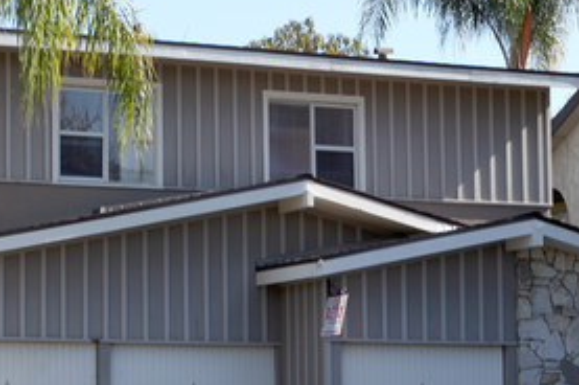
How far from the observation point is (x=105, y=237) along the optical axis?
60.7ft

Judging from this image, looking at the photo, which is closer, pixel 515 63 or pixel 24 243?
pixel 24 243

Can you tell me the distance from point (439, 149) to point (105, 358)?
21.3 feet

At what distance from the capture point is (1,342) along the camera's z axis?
17.9 m

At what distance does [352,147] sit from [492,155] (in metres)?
2.22

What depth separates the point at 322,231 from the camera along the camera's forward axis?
20.0 m

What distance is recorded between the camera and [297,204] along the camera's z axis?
1926 centimetres

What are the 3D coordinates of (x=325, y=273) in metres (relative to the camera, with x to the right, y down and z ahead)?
(0.41, 0.93, 17.84)

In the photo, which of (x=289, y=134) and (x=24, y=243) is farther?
(x=289, y=134)

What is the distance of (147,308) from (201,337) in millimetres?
775

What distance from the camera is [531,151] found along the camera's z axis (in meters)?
23.1

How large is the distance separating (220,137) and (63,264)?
12.0 ft

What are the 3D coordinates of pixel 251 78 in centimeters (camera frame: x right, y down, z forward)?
(-52, -157, 2134)

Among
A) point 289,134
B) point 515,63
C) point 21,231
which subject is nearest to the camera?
point 21,231

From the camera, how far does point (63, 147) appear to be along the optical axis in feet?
66.1

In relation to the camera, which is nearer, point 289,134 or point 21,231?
point 21,231

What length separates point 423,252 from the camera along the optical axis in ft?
60.3

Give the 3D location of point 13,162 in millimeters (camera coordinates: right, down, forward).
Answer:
(-3537, -389, 19702)

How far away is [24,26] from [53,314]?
4114 mm

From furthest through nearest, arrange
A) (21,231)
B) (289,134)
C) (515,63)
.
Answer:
1. (515,63)
2. (289,134)
3. (21,231)

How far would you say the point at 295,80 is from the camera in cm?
2156

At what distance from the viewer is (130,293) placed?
61.0 feet

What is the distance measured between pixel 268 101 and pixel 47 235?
4834 mm
